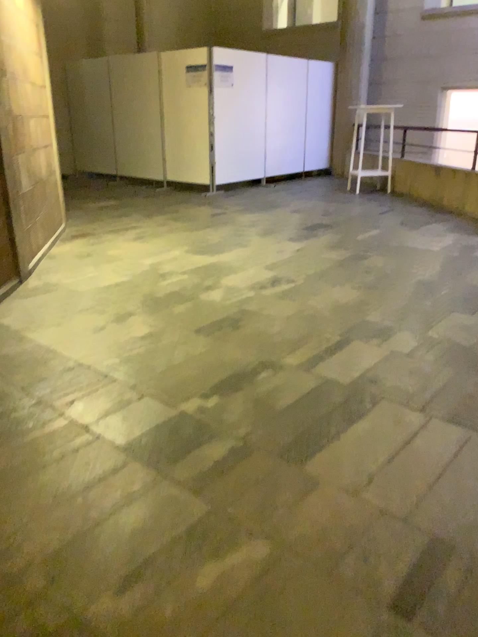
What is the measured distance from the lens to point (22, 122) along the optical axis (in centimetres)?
372

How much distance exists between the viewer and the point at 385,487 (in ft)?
5.28

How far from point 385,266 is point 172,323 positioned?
1.86 meters

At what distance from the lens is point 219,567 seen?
1.32 meters

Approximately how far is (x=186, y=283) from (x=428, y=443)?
80.1 inches

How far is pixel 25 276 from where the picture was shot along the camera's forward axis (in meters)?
3.54

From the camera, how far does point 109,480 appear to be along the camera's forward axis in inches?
64.4

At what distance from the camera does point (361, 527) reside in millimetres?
1454

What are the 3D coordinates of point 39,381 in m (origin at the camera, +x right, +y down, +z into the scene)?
(-0.84, 0.29, 2.25)

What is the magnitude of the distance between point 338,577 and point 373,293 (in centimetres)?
226

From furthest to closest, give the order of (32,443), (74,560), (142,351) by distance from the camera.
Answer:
(142,351), (32,443), (74,560)

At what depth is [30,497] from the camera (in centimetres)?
156

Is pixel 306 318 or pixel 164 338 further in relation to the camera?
pixel 306 318

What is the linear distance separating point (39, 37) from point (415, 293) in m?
3.84

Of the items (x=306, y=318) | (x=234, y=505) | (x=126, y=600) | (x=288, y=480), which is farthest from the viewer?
(x=306, y=318)

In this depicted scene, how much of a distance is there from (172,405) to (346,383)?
2.43 ft

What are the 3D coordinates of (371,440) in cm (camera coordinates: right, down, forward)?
(46, 45, 184)

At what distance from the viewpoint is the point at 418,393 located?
2.15 metres

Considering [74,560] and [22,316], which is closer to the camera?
[74,560]

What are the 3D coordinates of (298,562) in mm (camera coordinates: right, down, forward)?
(154, 636, 1339)

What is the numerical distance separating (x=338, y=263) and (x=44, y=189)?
8.10 feet

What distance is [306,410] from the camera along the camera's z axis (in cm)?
203
